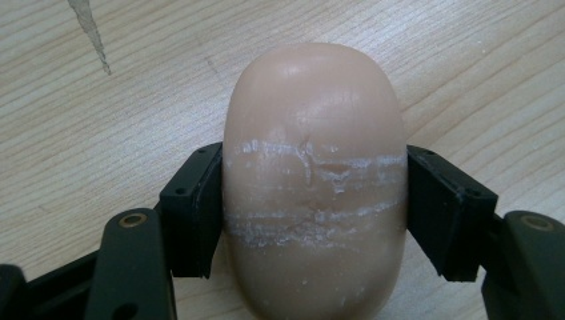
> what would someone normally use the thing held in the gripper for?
washing hands or body
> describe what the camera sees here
A black two-jaw gripper is on either side of a tan bar of soap with white scuffs, over a light wood-grain surface.
> I'm checking: the spot at (528, 27) further than 3 inches from the camera?
Yes.
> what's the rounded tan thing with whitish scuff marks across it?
a bar of soap
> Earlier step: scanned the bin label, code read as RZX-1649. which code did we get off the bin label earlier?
The bin label code was RZX-1649.
> Depth to the soap bar @ (315, 180), please. Give it in inches.
2.7 inches.
